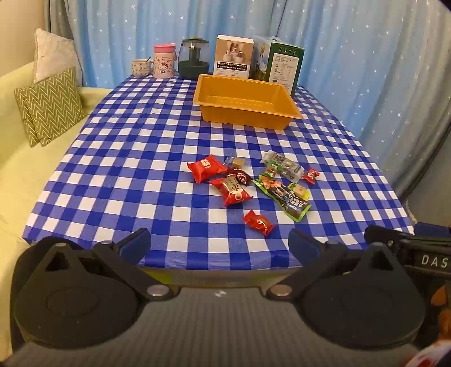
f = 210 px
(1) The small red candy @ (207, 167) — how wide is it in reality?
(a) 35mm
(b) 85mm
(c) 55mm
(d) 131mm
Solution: a
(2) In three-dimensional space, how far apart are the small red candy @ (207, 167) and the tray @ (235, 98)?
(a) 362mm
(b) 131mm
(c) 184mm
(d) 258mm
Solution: a
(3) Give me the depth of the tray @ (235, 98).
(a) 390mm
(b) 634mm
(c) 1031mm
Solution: b
